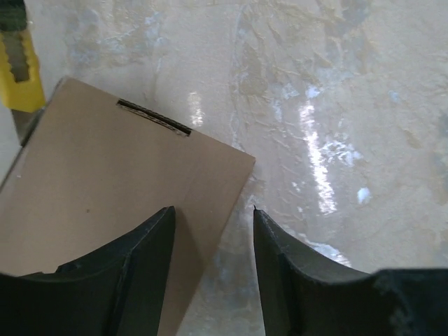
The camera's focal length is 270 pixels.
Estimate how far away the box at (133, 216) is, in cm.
16.2
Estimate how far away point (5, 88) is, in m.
0.143
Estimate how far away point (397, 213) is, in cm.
17.3
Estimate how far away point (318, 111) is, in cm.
18.6
